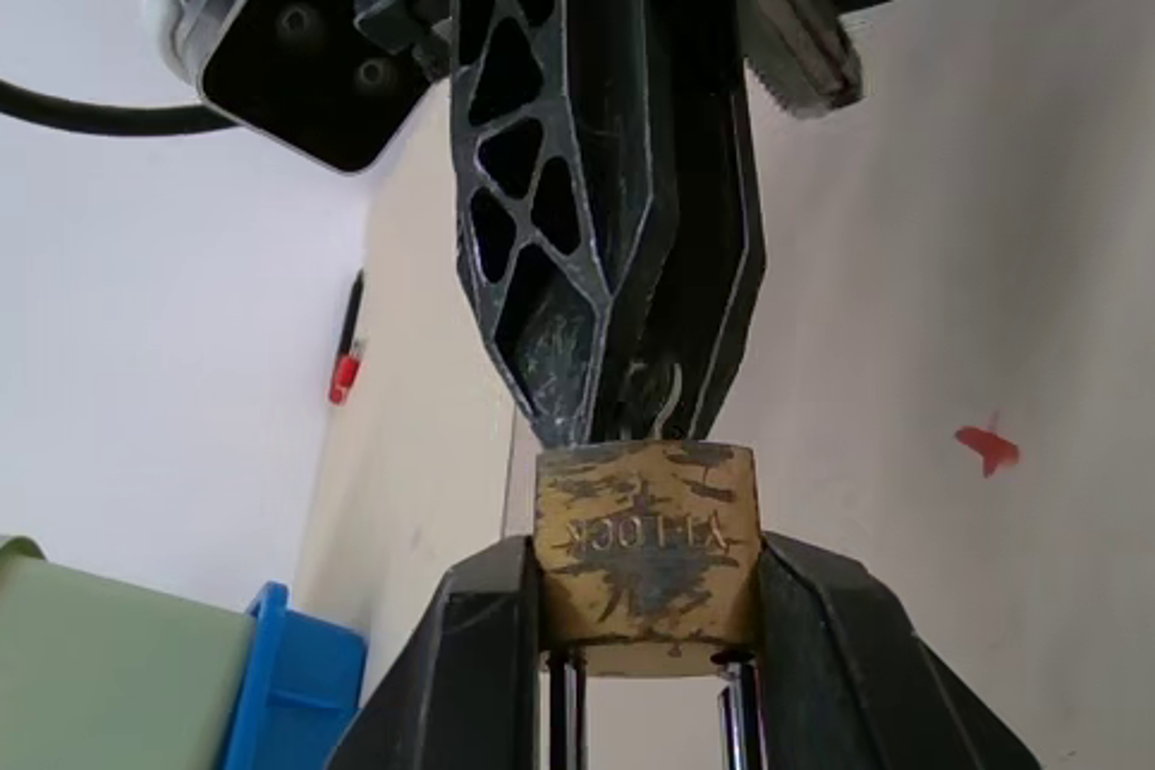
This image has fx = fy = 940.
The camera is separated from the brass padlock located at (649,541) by 92 millimetres.
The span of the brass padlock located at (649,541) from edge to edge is 21 millimetres.
